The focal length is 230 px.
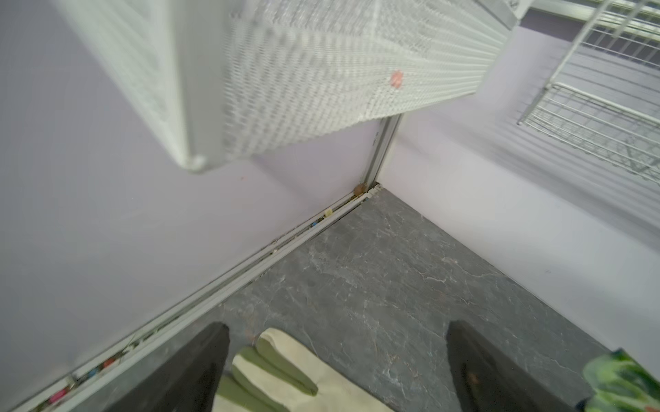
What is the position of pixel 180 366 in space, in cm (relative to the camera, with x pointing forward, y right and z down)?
(7.1, -4.6, 4.7)

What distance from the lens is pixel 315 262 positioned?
1.266ft

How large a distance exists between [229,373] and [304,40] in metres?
0.310

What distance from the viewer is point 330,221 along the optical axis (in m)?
0.460

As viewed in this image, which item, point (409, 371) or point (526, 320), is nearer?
point (409, 371)

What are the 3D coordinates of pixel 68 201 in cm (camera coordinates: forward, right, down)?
(17.9, -20.4, -0.1)

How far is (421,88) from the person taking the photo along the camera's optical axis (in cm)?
13.5

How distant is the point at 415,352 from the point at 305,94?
353 millimetres

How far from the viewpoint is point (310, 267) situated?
377 mm

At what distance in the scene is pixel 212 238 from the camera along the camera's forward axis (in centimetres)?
31.6

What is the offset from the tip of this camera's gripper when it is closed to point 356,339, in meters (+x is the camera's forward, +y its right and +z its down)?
(0.218, 0.033, 0.123)

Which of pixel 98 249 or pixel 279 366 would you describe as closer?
pixel 98 249

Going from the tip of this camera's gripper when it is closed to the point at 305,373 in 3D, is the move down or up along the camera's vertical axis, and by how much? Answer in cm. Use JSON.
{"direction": "down", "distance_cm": 13.4}

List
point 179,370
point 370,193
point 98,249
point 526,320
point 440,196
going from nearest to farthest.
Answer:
point 179,370 → point 98,249 → point 526,320 → point 440,196 → point 370,193

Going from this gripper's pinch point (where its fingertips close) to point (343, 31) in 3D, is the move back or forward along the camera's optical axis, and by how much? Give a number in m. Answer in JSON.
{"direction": "back", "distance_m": 0.022}

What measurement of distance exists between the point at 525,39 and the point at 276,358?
54.1 centimetres

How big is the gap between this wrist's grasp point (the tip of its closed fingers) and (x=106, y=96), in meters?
0.211

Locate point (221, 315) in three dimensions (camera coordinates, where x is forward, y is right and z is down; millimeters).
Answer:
(299, -143, 136)

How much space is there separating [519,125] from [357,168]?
0.300 m

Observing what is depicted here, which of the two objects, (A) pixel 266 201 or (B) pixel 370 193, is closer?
(A) pixel 266 201

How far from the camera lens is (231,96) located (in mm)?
57

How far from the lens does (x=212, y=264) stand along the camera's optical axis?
0.344m

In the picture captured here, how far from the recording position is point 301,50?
6.6 centimetres

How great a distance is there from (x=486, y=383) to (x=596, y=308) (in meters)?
0.561

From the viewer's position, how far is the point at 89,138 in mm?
168

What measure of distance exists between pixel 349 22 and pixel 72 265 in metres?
0.289

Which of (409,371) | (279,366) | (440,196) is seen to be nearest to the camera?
(279,366)
